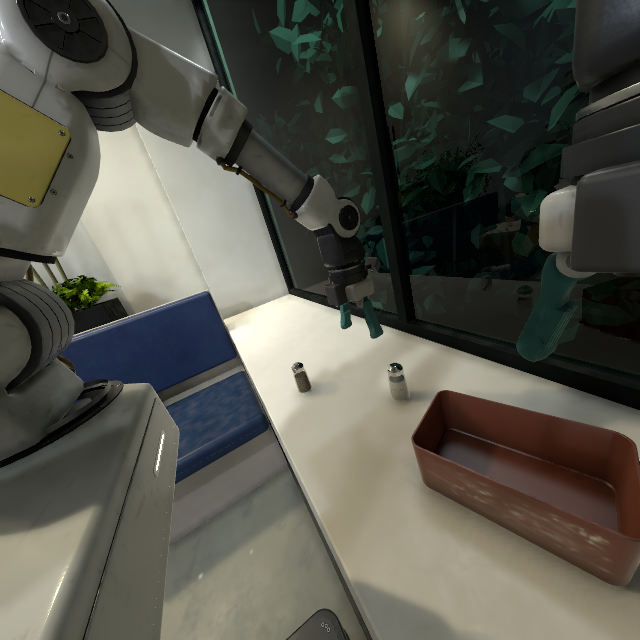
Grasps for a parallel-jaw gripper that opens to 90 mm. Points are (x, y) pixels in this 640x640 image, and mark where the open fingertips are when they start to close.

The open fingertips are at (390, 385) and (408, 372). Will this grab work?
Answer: Yes

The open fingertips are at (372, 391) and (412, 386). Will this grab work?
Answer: No

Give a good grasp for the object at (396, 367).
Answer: [[384, 372], [409, 382]]

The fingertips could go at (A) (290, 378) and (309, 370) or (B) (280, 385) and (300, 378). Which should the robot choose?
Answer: A

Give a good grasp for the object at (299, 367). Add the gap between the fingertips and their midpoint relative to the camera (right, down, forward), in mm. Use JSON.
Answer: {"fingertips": [[287, 380], [312, 368]], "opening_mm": 75, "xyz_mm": [-53, 145, 658]}

